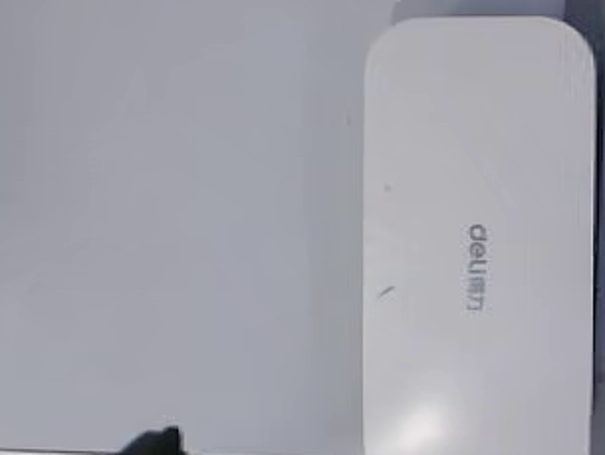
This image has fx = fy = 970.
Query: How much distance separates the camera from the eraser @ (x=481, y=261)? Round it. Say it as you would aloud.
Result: twenty-five centimetres
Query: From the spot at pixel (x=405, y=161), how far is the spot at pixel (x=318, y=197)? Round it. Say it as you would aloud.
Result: four centimetres
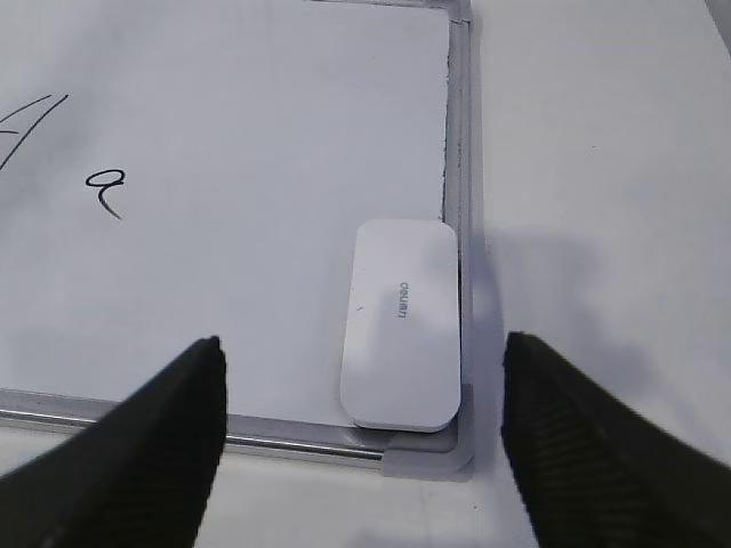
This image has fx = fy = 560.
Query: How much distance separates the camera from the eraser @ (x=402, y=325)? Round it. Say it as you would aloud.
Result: thirty centimetres
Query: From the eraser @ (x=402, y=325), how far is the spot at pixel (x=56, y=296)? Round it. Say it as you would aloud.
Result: twenty-two centimetres
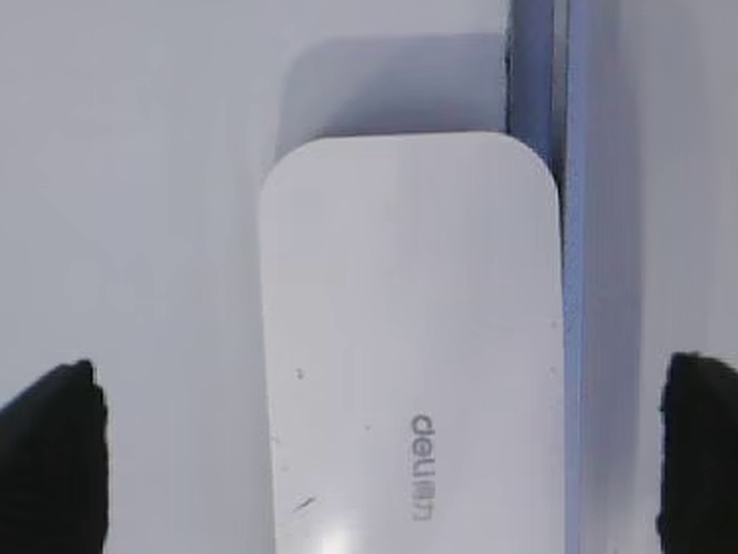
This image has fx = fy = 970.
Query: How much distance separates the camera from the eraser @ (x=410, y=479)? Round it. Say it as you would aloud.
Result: twenty centimetres
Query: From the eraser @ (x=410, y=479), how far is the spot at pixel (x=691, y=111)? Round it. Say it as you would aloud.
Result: eleven centimetres
